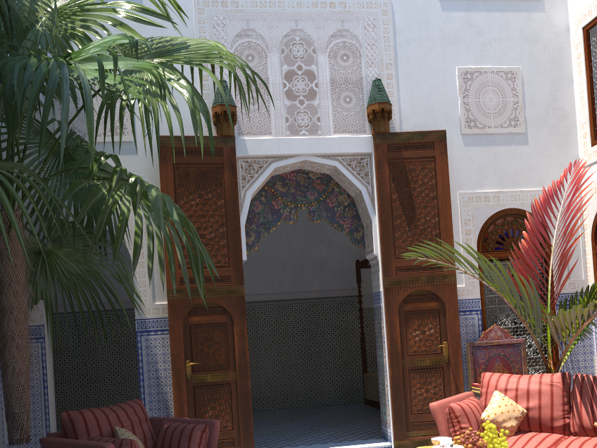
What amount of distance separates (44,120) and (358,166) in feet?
9.40

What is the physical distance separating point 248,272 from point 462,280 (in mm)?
3184

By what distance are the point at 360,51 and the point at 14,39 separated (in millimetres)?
2663

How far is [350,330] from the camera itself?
24.7 ft

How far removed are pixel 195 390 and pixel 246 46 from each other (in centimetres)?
266

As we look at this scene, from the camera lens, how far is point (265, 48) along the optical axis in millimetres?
5037

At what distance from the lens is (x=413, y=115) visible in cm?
513

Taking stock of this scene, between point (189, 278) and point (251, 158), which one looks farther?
point (251, 158)

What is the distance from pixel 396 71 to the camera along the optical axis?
5.17 meters

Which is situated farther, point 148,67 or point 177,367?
point 177,367

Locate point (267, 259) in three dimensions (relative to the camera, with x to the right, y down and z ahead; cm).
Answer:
(-37, 44, 754)

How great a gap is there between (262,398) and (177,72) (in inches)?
187

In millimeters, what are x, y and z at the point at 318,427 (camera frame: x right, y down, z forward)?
(194, 1940, 5711)

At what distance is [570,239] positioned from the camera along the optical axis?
3.97 metres

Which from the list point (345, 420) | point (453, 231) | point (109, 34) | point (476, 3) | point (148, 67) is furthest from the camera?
point (345, 420)

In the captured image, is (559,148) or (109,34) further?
(559,148)

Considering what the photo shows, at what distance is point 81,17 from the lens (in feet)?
11.2

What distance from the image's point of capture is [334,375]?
7408 mm

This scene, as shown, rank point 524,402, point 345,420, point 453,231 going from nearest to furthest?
1. point 524,402
2. point 453,231
3. point 345,420

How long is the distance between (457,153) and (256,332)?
3.42 m

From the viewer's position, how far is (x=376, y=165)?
194 inches

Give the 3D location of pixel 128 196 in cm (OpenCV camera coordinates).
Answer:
(-101, -16, 374)

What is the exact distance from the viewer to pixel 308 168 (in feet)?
16.9
